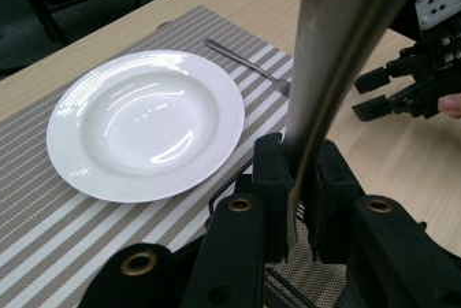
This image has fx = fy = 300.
Q1. Determine whether the basket at (283, 289) is down or up from the striped placemat at (40, 212) in the image.
A1. down

Q2. To get the striped placemat at (40, 212) to the fork at (248, 65), which way does it have to go in the frame: down or up?
A2. up

Q3. Given a maximum jaw aperture of 10 centimeters, is the white plate at (145, 125) too wide to be grasped between the jaws?
A3. Yes

Q4. Does the white plate at (145, 125) need to move down or up in the image so that it reaches the basket at (283, 289)?
A4. down

Q5. Move the striped placemat at (40, 212), not the camera: which way, horizontally, gets it centred in the image?
A5. right

Q6. The fork at (248, 65) is fixed in place; which horizontal direction should the white plate at (145, 125) be shifted to reach it?
A6. right

Q7. which direction does the striped placemat at (40, 212) need to be dragged to reach the basket at (283, 289), right or left?
A7. right

